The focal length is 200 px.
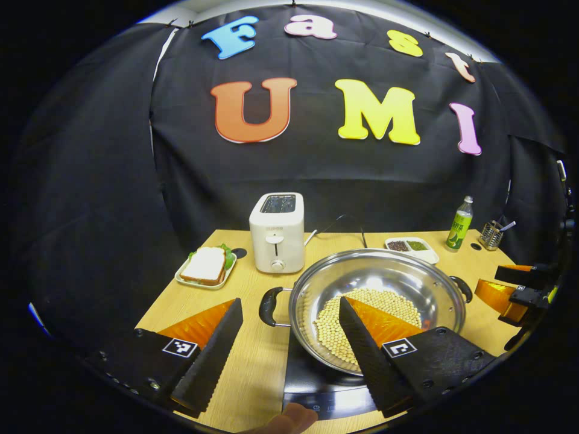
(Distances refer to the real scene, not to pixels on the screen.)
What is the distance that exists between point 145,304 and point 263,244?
1.947 ft

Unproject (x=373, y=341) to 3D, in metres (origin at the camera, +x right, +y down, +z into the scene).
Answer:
(0.042, 0.071, 0.071)

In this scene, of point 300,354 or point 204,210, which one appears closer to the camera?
point 300,354

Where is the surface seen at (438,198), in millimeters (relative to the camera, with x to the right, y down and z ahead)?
(639, -97, 648)

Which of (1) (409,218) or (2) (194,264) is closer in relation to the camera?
(2) (194,264)

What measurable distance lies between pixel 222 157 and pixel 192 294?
0.51 meters

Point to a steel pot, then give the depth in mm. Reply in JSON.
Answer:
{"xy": [382, 271], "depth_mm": 318}

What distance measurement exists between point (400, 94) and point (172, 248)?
1.13 m

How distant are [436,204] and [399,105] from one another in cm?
49.3

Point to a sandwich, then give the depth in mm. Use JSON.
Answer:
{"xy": [207, 268], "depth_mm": 404}

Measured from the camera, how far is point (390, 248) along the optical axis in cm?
51.1

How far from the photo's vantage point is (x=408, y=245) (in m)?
0.52

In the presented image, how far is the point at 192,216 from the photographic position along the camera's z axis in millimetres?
698

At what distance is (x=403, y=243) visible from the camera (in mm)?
529

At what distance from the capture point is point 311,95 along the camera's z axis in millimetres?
541

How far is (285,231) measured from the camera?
397mm

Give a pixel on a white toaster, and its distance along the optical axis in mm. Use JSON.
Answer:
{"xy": [275, 232], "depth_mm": 397}

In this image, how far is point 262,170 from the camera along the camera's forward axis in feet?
2.14

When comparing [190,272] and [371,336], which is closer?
[371,336]

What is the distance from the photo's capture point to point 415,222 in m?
0.71

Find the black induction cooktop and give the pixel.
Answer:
[321,386]
